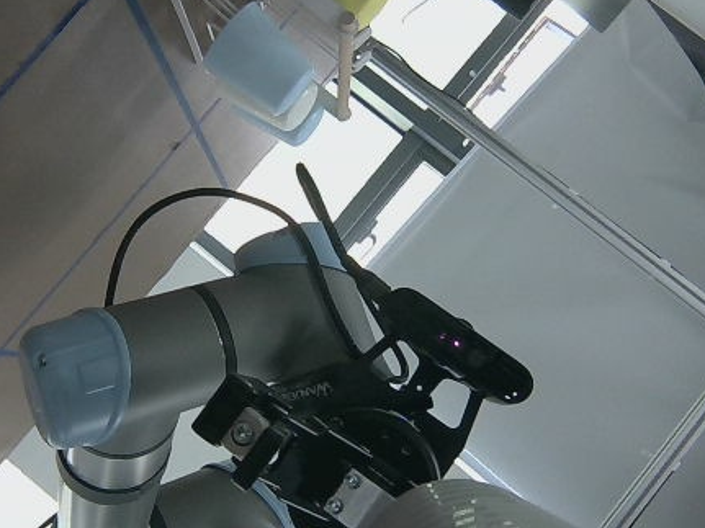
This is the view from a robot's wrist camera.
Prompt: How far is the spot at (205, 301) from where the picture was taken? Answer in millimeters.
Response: about 483 millimeters

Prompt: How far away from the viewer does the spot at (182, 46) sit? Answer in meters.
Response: about 0.831 meters

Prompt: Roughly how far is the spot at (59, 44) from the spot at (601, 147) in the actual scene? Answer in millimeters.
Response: about 2562 millimeters

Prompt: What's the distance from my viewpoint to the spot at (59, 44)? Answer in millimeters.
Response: about 634 millimeters

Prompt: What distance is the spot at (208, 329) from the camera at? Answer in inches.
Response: about 18.6 inches

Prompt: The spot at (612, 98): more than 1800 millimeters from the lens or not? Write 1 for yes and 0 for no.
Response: 1

